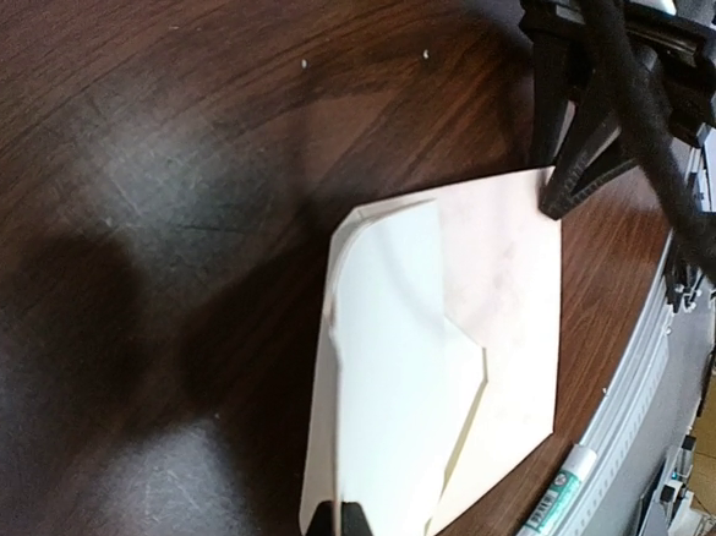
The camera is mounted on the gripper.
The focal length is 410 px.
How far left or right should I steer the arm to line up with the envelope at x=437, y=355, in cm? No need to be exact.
4 right
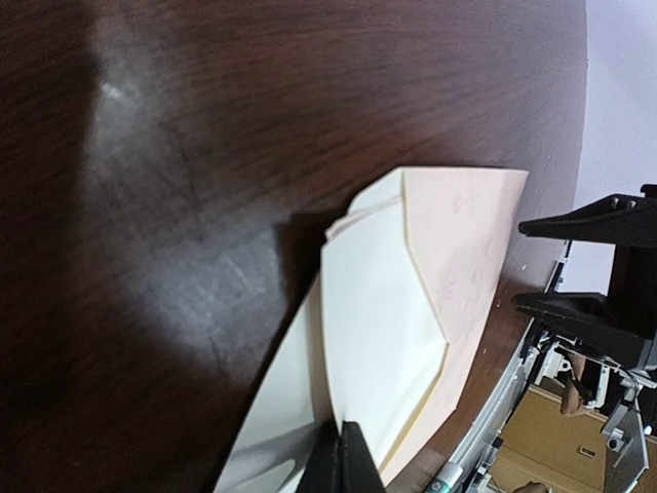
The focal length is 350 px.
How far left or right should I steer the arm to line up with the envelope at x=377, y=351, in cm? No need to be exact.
1 right
